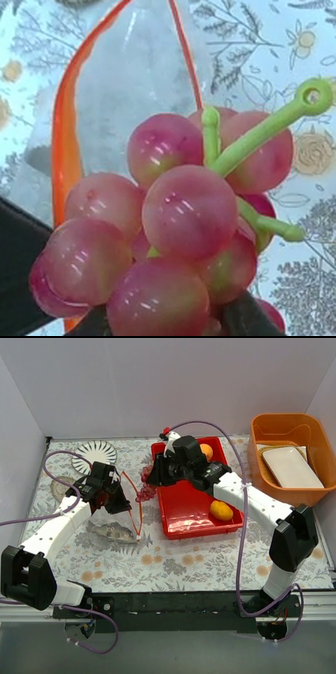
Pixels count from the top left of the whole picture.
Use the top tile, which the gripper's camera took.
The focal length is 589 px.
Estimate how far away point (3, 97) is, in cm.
49.9
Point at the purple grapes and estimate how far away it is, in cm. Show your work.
Location: (169, 250)
Edge pixels: (51, 236), (247, 288)
Span in the image = sqrt((247 - 51)**2 + (288 - 236)**2) = 203 px
Physical span ~ 4.3 cm
Distance = focal length * physical span / span in the image = 589 * 4.3 / 203 = 12.5 cm
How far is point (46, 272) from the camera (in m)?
0.124
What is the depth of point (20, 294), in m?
0.233
